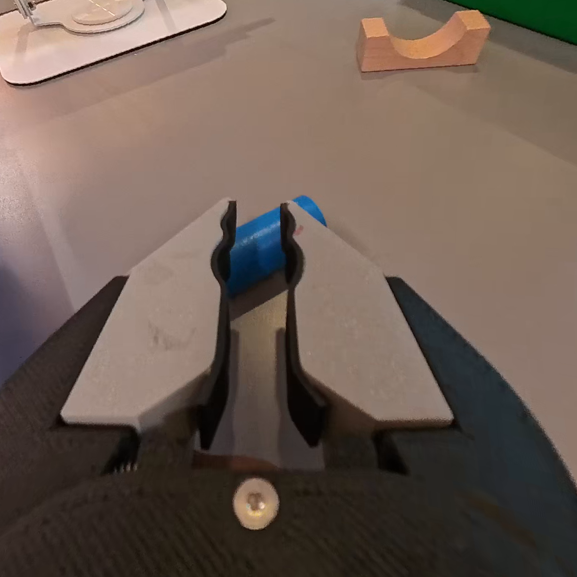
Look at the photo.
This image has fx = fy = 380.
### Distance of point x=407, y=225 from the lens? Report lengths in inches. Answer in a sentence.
From where the picture was taken, point x=407, y=225 is about 8.6 in away.

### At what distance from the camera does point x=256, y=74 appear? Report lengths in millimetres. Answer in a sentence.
Point x=256, y=74 appears at a camera distance of 295 mm.

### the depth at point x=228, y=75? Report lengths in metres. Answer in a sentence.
Point x=228, y=75 sits 0.296 m from the camera.

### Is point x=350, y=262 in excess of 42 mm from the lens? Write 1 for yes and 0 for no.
1

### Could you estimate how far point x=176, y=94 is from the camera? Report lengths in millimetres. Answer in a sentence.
The camera sees point x=176, y=94 at a depth of 285 mm.

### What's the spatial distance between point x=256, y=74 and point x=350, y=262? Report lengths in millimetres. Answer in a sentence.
Measured in 3D, the distance from point x=256, y=74 to point x=350, y=262 is 264 mm.

